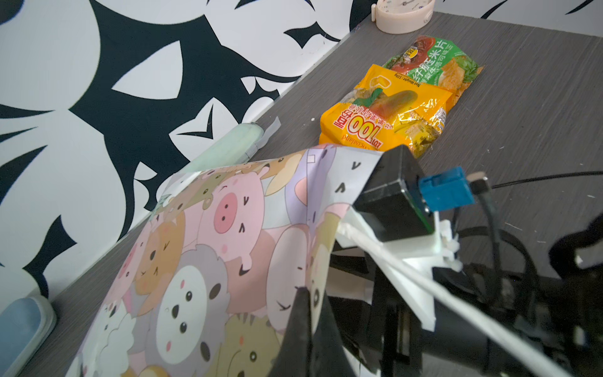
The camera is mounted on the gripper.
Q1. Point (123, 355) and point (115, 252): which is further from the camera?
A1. point (115, 252)

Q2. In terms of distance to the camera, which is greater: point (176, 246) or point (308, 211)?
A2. point (176, 246)

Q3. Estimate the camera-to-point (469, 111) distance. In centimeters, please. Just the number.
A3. 34.1

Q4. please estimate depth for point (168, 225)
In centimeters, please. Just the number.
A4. 21.6

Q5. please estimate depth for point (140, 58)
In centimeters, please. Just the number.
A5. 31.1

